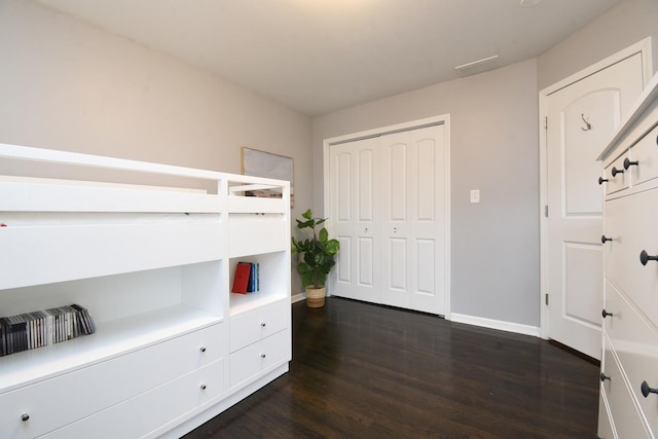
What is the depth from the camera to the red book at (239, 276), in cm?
207.8
